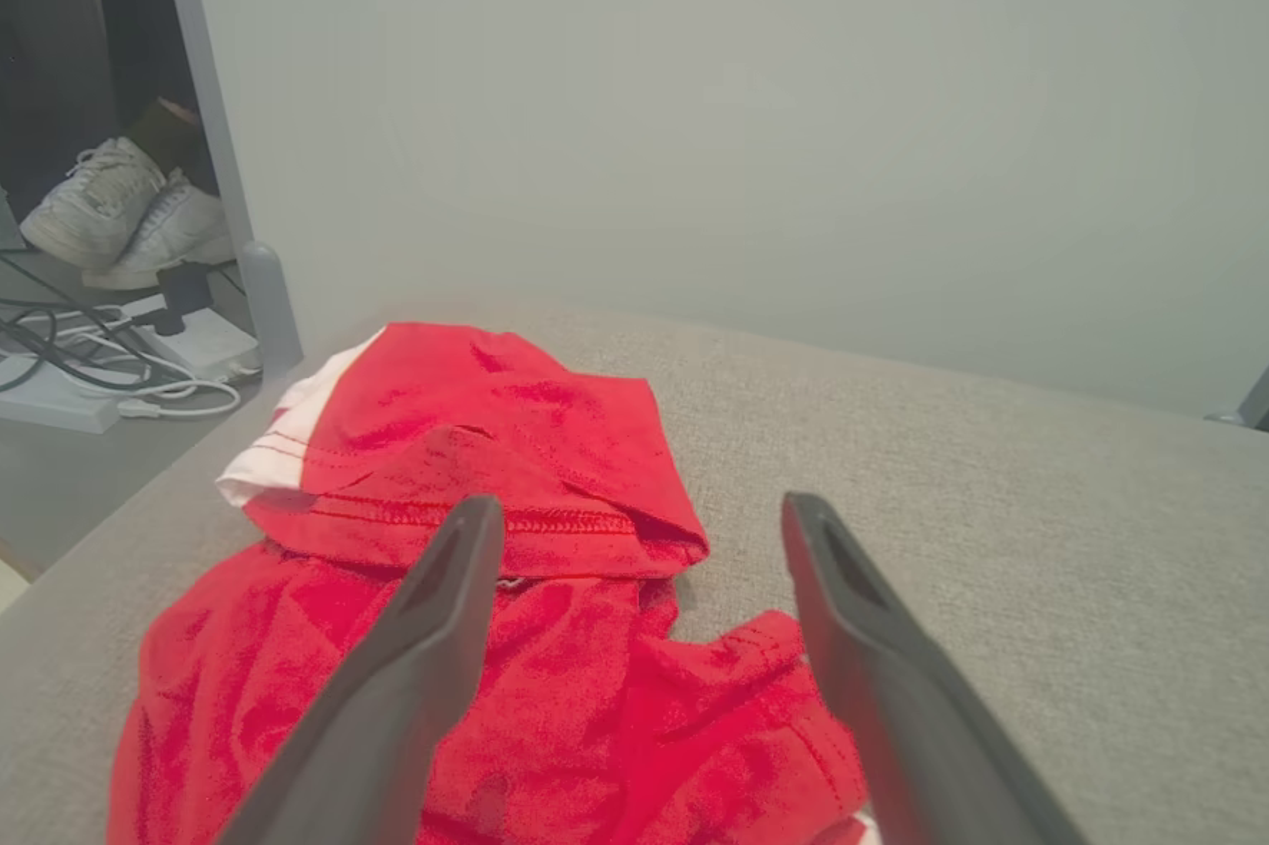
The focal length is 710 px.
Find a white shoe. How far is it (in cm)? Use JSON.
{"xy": [83, 222], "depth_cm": 94.1}
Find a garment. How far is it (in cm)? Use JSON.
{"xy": [643, 795], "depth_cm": 16.3}
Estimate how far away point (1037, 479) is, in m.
0.288
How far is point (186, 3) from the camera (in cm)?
56.6
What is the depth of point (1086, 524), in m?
0.265
